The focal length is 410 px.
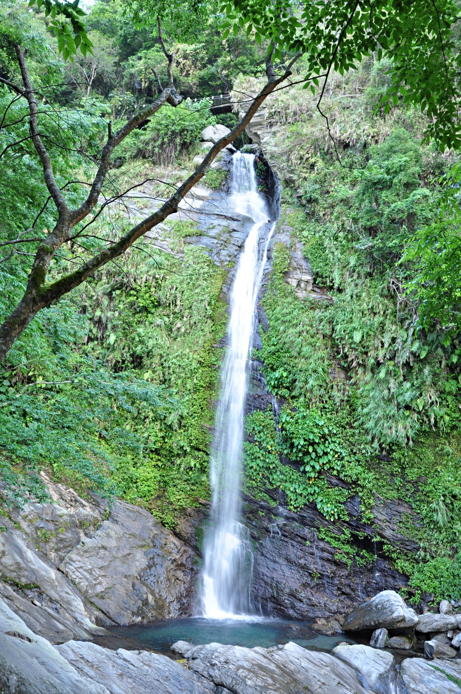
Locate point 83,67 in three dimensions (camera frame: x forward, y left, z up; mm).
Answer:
(20578, 7390, 14073)

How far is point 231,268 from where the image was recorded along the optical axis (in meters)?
13.5

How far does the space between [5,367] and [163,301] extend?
6.32 metres

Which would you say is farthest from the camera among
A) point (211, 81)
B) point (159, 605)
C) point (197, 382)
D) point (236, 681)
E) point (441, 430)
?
point (211, 81)

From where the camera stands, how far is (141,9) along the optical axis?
5.42 metres

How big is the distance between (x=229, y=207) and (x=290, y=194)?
259cm

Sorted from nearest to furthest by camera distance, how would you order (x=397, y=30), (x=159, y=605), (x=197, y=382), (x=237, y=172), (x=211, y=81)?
(x=397, y=30) < (x=159, y=605) < (x=197, y=382) < (x=237, y=172) < (x=211, y=81)

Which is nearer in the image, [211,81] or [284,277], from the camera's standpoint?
[284,277]

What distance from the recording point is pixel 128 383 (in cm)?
637

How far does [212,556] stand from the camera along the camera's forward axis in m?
9.05

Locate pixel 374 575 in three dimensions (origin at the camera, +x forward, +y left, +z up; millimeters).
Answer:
(8461, -2981, -4727)

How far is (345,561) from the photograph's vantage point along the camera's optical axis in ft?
28.2

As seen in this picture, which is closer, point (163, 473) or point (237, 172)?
point (163, 473)

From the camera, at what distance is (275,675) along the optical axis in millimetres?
4840

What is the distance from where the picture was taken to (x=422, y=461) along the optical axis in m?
9.05

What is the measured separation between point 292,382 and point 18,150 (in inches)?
296

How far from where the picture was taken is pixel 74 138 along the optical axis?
18.0 ft

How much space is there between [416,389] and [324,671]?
6.08 m

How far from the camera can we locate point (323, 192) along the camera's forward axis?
14.2m

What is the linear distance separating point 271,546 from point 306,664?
3719 millimetres

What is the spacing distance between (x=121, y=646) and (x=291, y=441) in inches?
207

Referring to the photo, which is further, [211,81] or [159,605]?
[211,81]

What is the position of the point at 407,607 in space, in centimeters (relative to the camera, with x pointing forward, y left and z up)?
(734, -318, -467)
